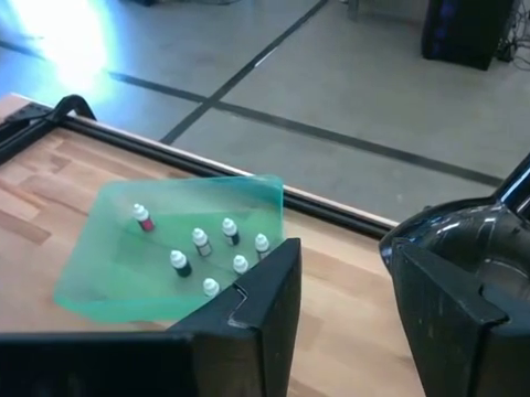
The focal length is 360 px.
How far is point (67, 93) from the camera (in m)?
2.338
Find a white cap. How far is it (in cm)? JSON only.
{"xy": [239, 260], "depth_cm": 45.4}
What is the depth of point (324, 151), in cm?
190.8
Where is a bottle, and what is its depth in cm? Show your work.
Location: (140, 214)
Edge pixels: (134, 205), (152, 230)
Size in pixels = sqrt((152 - 134)**2 + (230 - 205)**2) = 31 px
Actual size ~ 4.5 cm
Distance = focal length * actual size / size in pixels = 360 * 4.5 / 31 = 52.3 cm
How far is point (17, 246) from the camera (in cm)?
50.9
